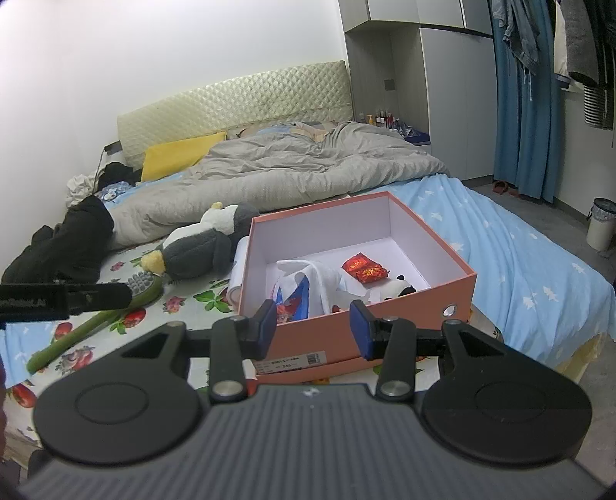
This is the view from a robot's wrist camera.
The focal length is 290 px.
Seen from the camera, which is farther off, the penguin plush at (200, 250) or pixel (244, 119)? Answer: pixel (244, 119)
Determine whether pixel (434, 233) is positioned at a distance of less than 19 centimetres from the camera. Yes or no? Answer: no
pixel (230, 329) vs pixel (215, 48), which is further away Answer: pixel (215, 48)
